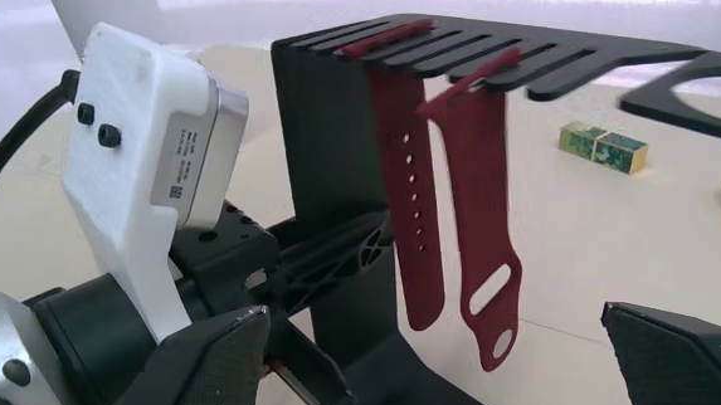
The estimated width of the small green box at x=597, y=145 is 2.8 centimetres.
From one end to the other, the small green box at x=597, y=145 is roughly 7.5 centimetres.
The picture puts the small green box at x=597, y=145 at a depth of 42.0 centimetres.
